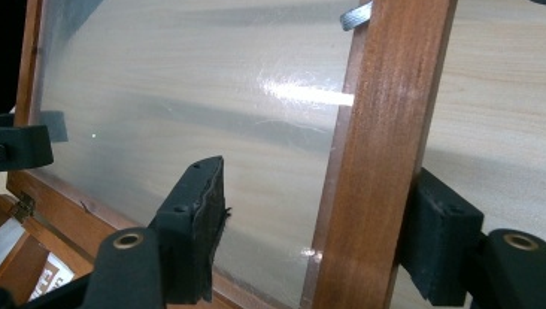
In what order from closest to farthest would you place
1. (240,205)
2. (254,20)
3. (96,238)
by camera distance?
(96,238) < (240,205) < (254,20)

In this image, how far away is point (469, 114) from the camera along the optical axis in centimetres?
16.3

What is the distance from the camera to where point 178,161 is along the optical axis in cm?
23.4

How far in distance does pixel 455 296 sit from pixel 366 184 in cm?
3.1

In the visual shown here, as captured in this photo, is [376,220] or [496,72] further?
[496,72]

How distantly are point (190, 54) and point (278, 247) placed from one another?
0.691ft

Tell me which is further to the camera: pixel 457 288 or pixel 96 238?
pixel 96 238

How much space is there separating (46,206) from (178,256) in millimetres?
162

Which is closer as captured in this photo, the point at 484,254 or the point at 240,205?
the point at 484,254

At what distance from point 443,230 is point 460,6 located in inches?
7.37

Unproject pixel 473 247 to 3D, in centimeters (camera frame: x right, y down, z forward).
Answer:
(4.3, 2.0, 6.9)

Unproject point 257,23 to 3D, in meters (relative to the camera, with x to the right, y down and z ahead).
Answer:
(-0.014, -0.114, 0.283)

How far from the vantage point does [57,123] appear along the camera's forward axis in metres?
0.24

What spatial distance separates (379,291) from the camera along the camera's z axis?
0.07 m

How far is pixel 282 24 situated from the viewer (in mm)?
266

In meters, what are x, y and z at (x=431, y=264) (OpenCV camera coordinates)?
(0.035, 0.024, 0.071)

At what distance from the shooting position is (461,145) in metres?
0.16

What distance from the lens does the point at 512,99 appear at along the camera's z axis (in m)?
0.16

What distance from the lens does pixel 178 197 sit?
0.254 feet

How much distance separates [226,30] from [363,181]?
25.9 cm

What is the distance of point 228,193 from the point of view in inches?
7.91

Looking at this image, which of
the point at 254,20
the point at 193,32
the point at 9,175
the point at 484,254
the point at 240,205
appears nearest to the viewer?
the point at 484,254

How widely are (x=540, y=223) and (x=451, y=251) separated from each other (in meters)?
0.09
